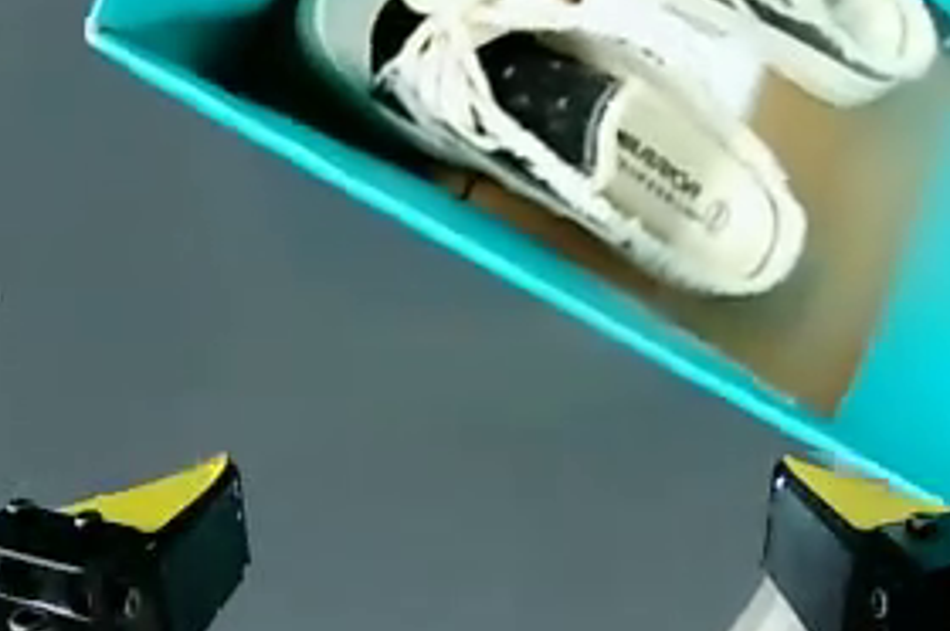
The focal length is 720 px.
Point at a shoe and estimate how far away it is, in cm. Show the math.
Location: (483, 66)
Opposite edges: (508, 184), (620, 35)
Span in pixels = √((620 - 508)² + (184 - 35)²) = 186 px
Real span ≈ 7.7 cm
Distance from the camera = focal length × real span / span in pixels = 720 × 7.7 / 186 = 29.8 cm
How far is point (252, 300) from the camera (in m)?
0.352
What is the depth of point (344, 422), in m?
0.357
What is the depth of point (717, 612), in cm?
38.3
